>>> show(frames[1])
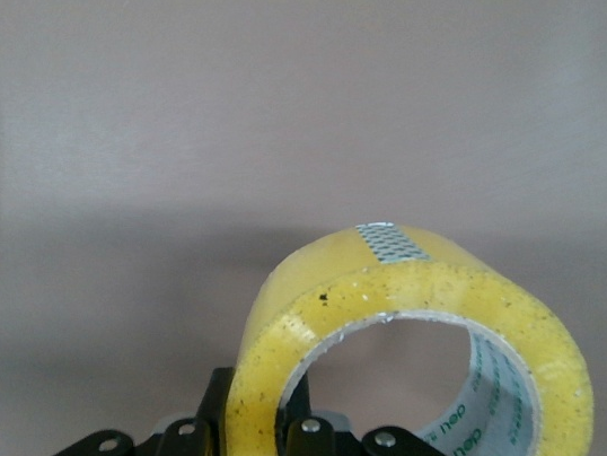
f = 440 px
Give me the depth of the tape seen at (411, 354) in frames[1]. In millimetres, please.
The depth is 288mm.
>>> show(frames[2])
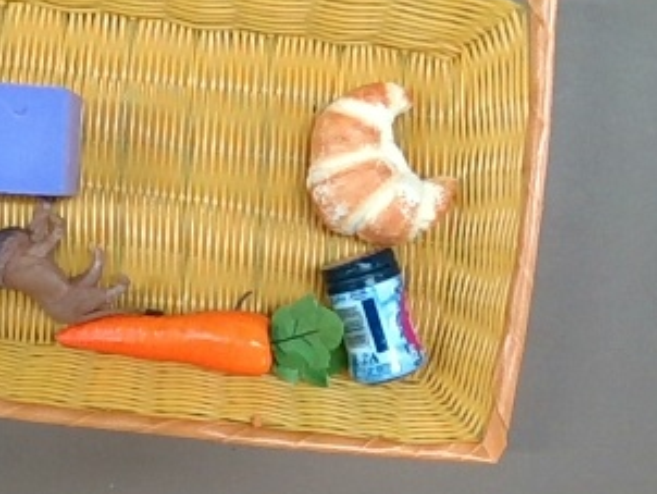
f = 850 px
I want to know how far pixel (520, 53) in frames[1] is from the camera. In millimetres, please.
Roughly 268mm from the viewpoint.
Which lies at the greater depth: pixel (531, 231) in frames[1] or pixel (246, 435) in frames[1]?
Pixel (531, 231) in frames[1] is the farther one.
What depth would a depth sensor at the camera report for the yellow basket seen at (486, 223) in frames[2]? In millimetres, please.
About 543mm.
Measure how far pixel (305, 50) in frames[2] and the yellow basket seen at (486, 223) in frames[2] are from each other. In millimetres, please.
Roughly 158mm.
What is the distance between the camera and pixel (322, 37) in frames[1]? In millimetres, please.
Maybe 283mm.
